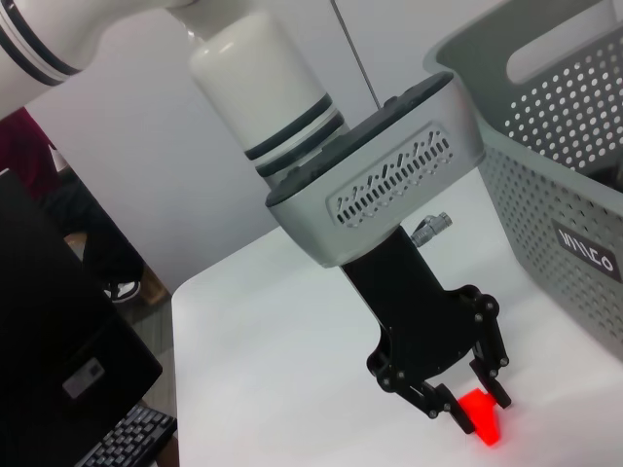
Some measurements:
<question>Could you figure out which of the block at (483, 419) and the point at (185, 346) is farther away?</question>
<answer>point at (185, 346)</answer>
<question>Compute the norm of the vector from the point at (562, 208) to the block at (483, 419). [metres]</question>
<answer>0.139</answer>
<question>what is distance of the point at (101, 240) to the camera
[metres]</question>
<answer>2.223</answer>
<question>Depth-wise, which is further back, the point at (39, 418) or the point at (562, 208)?</question>
<answer>point at (39, 418)</answer>
<question>i need the depth for the point at (370, 65)
[metres]</question>
<answer>0.756</answer>
<question>depth of the point at (186, 69)
[metres]</question>
<answer>0.710</answer>
